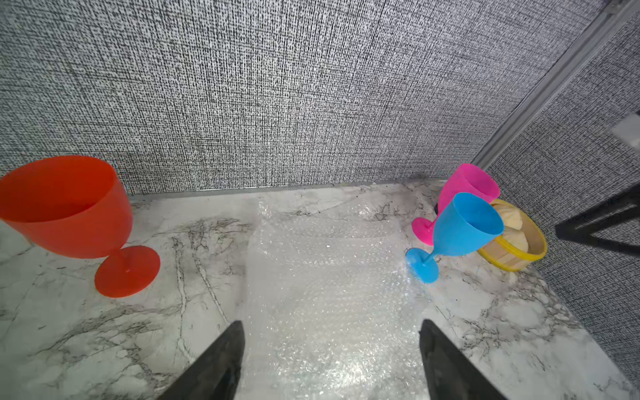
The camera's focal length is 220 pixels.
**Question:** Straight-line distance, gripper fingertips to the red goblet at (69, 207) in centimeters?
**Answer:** About 31.3 centimetres.

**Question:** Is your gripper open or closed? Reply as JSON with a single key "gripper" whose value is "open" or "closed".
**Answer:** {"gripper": "open"}

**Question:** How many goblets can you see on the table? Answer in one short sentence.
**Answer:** I can see three goblets.

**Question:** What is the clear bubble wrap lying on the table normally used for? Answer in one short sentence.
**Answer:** It is normally used to cushion and protect fragile items during packing or shipping.

